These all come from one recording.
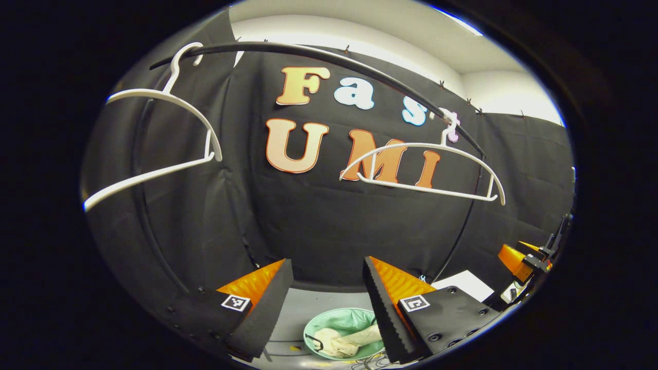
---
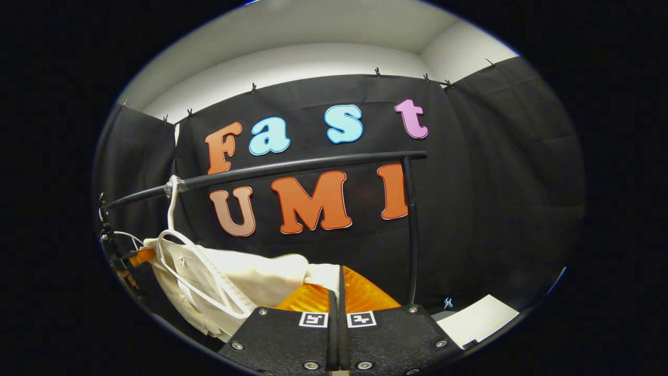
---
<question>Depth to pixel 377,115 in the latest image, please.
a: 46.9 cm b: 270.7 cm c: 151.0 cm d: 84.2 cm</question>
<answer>d</answer>
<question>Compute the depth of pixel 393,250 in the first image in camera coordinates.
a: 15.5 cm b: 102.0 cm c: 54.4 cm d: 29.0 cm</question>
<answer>b</answer>
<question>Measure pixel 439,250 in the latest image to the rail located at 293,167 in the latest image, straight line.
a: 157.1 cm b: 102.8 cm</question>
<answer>b</answer>
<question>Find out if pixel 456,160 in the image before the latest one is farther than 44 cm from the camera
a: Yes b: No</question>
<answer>a</answer>
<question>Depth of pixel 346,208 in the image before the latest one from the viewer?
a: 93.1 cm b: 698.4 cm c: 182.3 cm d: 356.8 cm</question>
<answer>a</answer>
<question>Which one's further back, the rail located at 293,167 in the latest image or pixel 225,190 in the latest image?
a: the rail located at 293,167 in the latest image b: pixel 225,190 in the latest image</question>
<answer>b</answer>
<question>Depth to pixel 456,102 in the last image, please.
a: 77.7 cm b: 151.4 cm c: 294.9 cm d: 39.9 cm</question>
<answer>a</answer>
